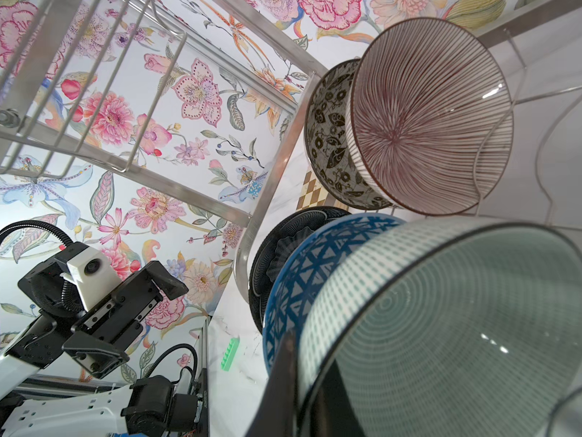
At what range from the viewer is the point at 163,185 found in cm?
20.4

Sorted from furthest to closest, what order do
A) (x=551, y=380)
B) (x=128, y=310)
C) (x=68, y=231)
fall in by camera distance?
(x=68, y=231)
(x=128, y=310)
(x=551, y=380)

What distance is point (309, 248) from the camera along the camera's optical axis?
12.9 centimetres

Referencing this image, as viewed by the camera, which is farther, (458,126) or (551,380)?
(458,126)

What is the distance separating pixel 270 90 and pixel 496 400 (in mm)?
832

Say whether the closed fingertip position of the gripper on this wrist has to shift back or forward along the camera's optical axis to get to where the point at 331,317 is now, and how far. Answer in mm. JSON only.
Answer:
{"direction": "back", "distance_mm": 30}

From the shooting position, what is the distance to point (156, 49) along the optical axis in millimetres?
690

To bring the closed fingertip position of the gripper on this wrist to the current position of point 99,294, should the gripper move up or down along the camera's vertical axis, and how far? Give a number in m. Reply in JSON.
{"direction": "down", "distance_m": 0.052}

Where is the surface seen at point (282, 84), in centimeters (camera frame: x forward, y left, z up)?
(73.8, 2.6, 38.7)

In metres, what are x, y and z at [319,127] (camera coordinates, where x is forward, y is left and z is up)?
(0.229, -0.028, 0.082)

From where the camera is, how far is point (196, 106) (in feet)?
2.469

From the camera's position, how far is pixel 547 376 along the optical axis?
97mm

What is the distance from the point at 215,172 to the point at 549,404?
32.43 inches

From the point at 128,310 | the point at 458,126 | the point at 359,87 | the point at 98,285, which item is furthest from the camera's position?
the point at 128,310

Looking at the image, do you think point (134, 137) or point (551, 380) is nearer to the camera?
point (551, 380)

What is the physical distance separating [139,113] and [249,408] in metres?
0.743

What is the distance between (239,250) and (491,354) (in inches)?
7.46

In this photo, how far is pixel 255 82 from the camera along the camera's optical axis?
0.763 m

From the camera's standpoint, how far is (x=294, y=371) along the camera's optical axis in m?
0.074

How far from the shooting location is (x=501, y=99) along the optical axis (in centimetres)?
15.3

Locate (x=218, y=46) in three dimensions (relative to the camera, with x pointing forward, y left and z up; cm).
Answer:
(70.1, 21.1, 47.0)

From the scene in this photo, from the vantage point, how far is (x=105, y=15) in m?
0.641

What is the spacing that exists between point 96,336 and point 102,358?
0.034 metres

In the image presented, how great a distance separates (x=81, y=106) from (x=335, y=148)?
0.770 m

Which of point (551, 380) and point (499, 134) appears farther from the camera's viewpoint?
point (499, 134)

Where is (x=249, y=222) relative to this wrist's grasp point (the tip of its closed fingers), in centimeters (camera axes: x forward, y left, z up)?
(13.7, 4.2, 4.3)

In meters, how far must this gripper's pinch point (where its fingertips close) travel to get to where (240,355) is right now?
0.485
